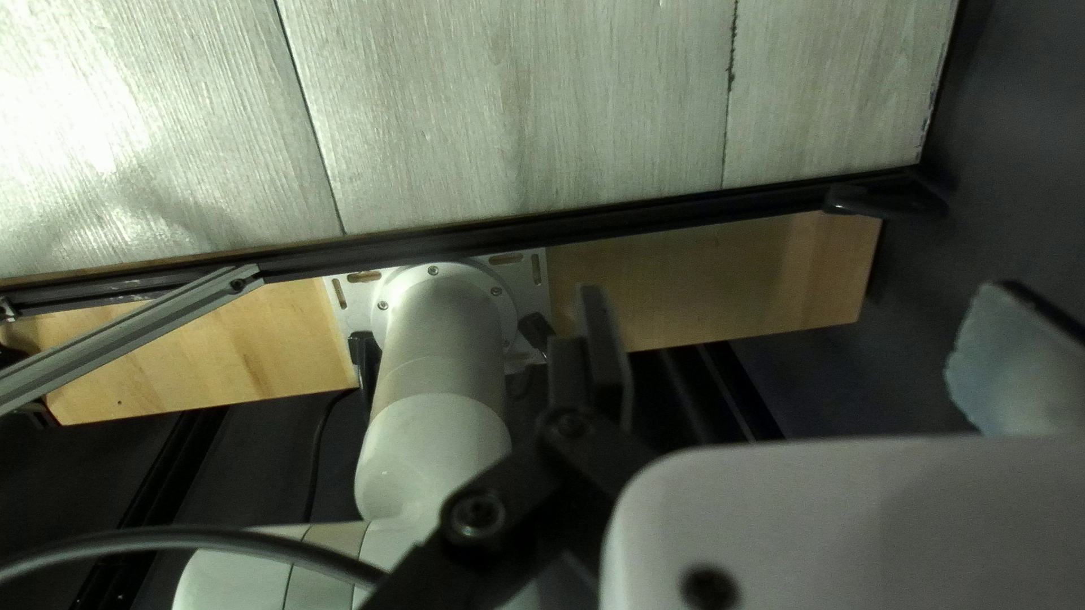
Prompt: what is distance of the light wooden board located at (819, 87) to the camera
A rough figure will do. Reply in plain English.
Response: 18 in.

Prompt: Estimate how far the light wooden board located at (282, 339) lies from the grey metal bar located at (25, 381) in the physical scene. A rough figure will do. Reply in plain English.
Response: They're about 7 in apart.

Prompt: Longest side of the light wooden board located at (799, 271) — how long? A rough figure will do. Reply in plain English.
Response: I'd put the light wooden board located at (799, 271) at 11 in.

